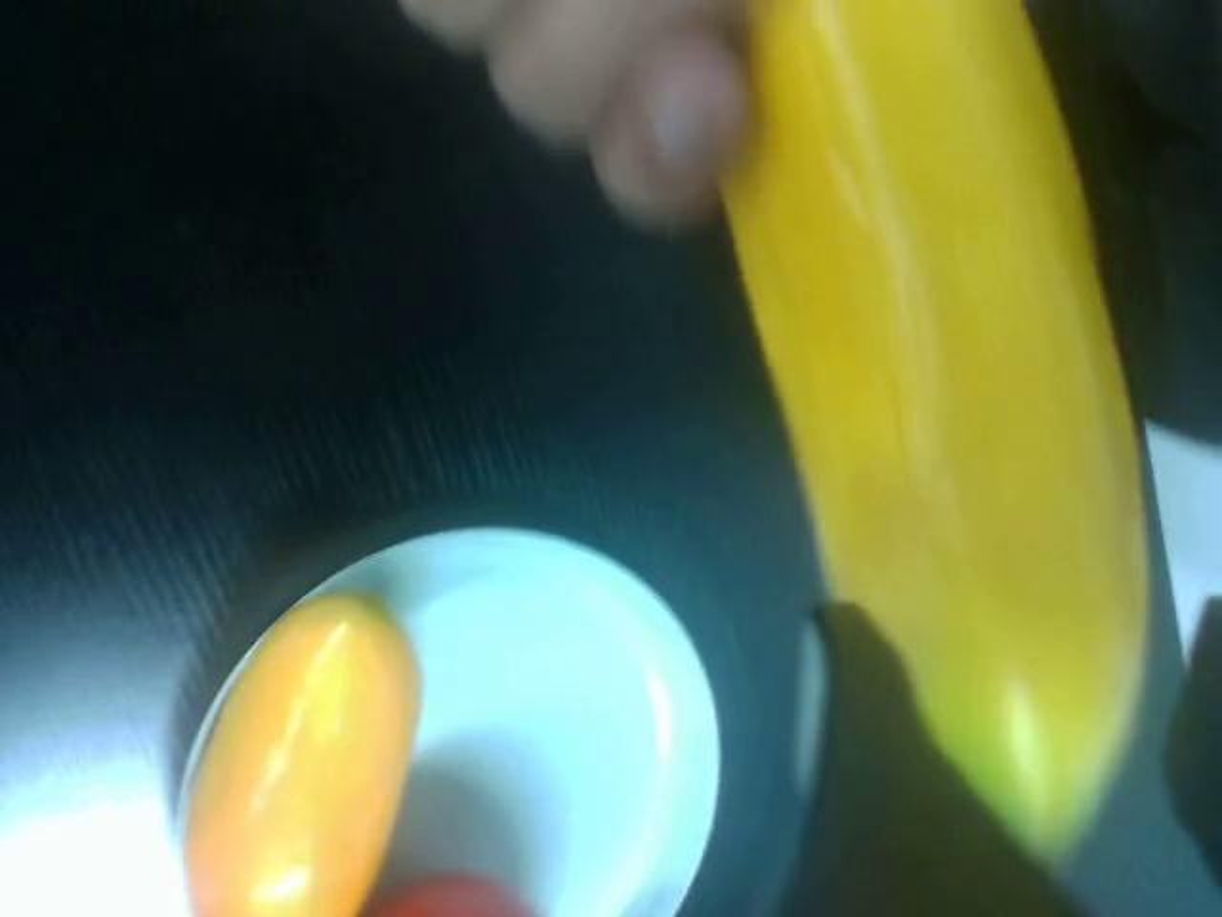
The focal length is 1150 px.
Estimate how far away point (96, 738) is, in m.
0.350
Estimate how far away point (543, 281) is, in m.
0.398
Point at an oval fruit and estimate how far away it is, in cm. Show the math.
Position in the image: (302, 763)
Endpoints: (209, 740), (403, 783)
Span in the image = sqrt((403 - 209)^2 + (783 - 740)^2) = 199 px
Real span: about 5.8 cm
Distance from the camera = focal length * real span / span in the image = 1150 * 5.8 / 199 = 33.5 cm
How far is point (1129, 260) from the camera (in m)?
0.516
